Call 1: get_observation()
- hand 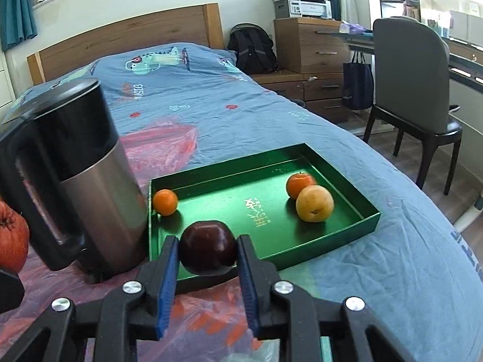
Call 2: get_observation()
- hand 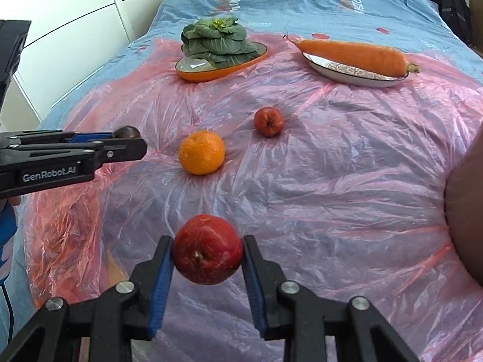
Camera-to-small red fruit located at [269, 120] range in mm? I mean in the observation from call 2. 233 mm
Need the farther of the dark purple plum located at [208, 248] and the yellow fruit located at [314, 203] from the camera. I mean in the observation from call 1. the yellow fruit
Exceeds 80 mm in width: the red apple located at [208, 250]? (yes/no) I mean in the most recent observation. no
